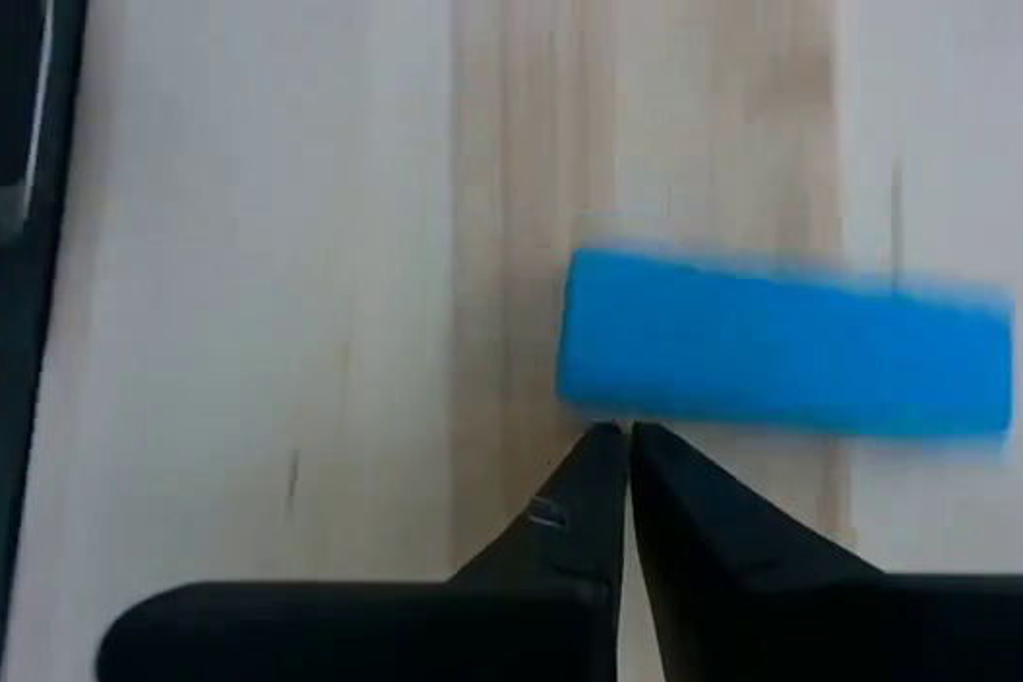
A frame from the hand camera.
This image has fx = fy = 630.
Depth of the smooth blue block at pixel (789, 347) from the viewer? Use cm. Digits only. 10
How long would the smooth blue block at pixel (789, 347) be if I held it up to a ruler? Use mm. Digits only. 72
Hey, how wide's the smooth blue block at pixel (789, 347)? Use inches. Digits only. 1
